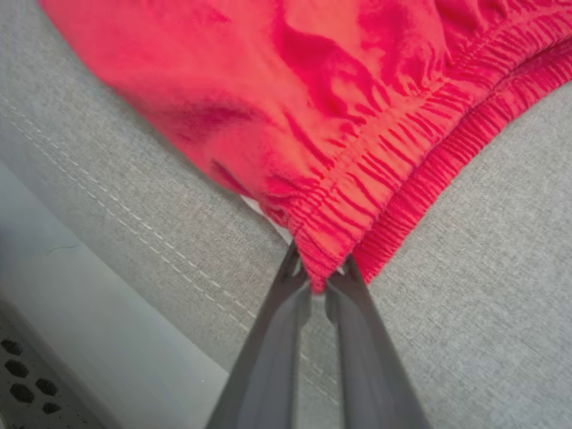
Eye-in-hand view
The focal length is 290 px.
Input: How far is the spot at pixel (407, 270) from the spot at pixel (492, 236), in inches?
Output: 1.3 inches
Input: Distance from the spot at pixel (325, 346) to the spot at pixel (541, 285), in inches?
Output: 3.2 inches
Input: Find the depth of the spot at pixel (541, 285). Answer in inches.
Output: 3.8 inches
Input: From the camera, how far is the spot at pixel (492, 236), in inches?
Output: 4.0 inches
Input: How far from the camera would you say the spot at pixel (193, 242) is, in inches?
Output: 4.7 inches
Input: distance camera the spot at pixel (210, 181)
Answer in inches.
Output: 4.7 inches
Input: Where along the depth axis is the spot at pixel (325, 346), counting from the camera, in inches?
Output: 4.4 inches
